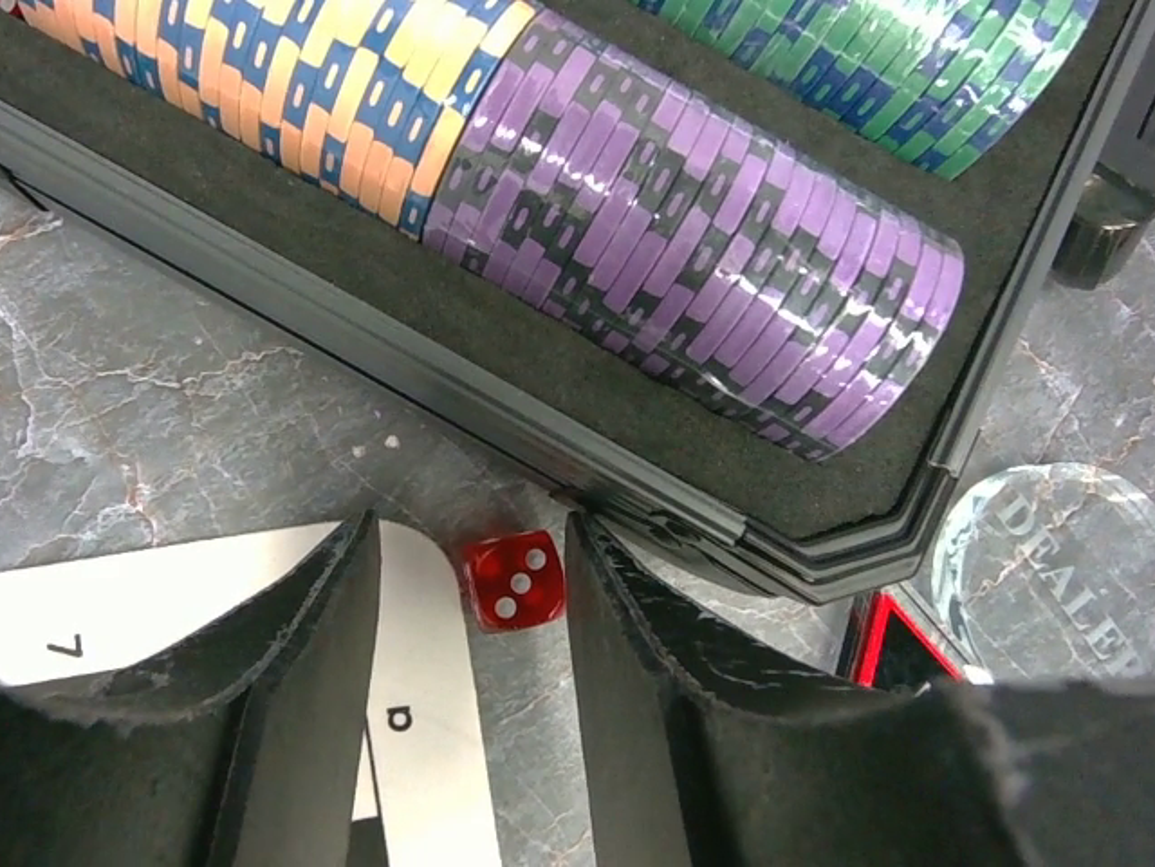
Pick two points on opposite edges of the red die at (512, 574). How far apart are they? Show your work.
True size ≈ 1.8 cm
Opposite edges: (505, 536), (523, 628)
Size in pixels = √((523 - 505)² + (628 - 536)²) = 94 px
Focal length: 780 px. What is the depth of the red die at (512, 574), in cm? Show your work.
Depth = focal length · true size / size in pixels = 780 · 1.8 / 94 = 14.9 cm
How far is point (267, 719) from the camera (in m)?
0.067
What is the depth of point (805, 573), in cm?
11.1
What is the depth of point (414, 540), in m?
0.161
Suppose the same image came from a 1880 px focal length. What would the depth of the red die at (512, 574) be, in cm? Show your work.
Depth = focal length · true size / size in pixels = 1880 · 1.8 / 94 = 36.0 cm
